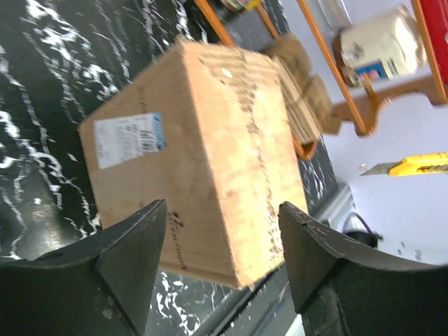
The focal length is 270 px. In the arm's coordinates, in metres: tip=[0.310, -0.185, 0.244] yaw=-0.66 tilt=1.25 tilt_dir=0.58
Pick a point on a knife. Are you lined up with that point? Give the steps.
Knife: pixel (420, 163)
Where the gripper would land if lowered straight down: (80, 221)
Offset right in the image ≈ 0.126 m
Offset up in the image ≈ 0.035 m
Image right, in the arm's axes = (cos(yaw), sin(yaw)) = (cos(-0.66), sin(-0.66)) = (0.790, -0.613)
Image up, in the arm's axes = (-sin(yaw), cos(yaw)) = (0.613, 0.790)
Move = offset right × image right + offset up × image up = 0.126 × (0.790, -0.613) + 0.035 × (0.613, 0.790) = (0.121, -0.050) m
Target = tip + move = (0.310, -0.185) + (0.121, -0.050) = (0.431, -0.235) m
Length of the move = √(0.121² + (-0.050)²) = 0.131 m
Lined up (within 0.02 m)? 0.131 ≥ 0.02, so no
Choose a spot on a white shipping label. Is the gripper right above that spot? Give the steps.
White shipping label: pixel (129, 140)
Where the gripper would land if lowered straight down: (80, 221)
Offset right in the image ≈ -0.004 m
Offset up in the image ≈ 0.067 m
Image right, in the arm's axes = (cos(yaw), sin(yaw)) = (cos(-0.66), sin(-0.66)) = (0.790, -0.613)
Image up, in the arm's axes = (-sin(yaw), cos(yaw)) = (0.613, 0.790)
Move = offset right × image right + offset up × image up = -0.004 × (0.790, -0.613) + 0.067 × (0.613, 0.790) = (0.038, 0.055) m
Target = tip + move = (0.310, -0.185) + (0.038, 0.055) = (0.348, -0.130) m
Length of the move = √(0.038² + 0.055²) = 0.067 m
Lined up (within 0.02 m)? 0.067 ≥ 0.02, so no
